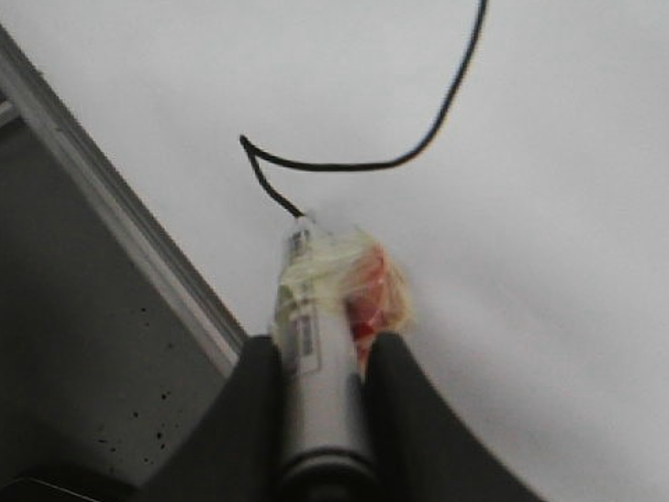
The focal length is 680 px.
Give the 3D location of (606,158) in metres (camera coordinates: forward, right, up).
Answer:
(0.161, 0.064, 0.022)

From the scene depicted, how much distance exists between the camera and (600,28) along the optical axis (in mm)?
156

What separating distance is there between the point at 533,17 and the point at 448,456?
121 mm

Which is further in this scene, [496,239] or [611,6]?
[496,239]

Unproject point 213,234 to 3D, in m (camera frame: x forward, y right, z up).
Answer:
(0.237, -0.042, 0.006)

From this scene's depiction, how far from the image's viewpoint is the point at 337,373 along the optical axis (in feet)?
0.355

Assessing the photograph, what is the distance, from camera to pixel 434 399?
94 mm

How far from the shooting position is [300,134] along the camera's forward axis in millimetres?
208

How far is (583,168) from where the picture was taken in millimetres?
164

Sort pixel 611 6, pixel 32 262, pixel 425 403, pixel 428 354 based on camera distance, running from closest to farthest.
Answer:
pixel 425 403 < pixel 611 6 < pixel 428 354 < pixel 32 262

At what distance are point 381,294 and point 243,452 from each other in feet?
0.270

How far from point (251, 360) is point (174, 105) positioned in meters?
0.153

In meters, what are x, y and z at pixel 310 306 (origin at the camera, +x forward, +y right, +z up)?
(0.134, -0.005, -0.011)

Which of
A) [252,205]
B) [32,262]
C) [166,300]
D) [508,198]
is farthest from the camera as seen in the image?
[32,262]

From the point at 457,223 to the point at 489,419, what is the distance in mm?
55

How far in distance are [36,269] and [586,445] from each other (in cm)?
122.6

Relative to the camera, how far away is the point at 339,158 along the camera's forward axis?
20.2 cm

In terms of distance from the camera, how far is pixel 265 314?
9.09 inches

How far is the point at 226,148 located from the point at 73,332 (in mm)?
1105

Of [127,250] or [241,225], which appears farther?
[127,250]

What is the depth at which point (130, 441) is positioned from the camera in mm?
1201

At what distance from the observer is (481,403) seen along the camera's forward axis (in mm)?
193

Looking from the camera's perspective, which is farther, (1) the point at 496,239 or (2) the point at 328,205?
(2) the point at 328,205
